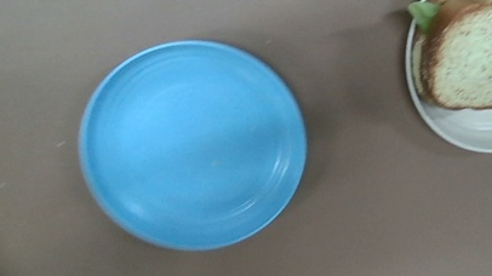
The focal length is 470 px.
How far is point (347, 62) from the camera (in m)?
0.44
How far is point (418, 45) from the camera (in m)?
0.41
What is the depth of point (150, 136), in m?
0.43
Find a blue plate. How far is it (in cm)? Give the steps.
Position in the image: (194, 132)
Opposite edges: (93, 195), (292, 95)
Apparent size = √((292 − 93)² + (195 − 95)²) = 223 px
Actual size ≈ 20.0 cm
Distance = focal length × actual size / apparent size = 470 × 20.0 / 223 = 42.2 cm
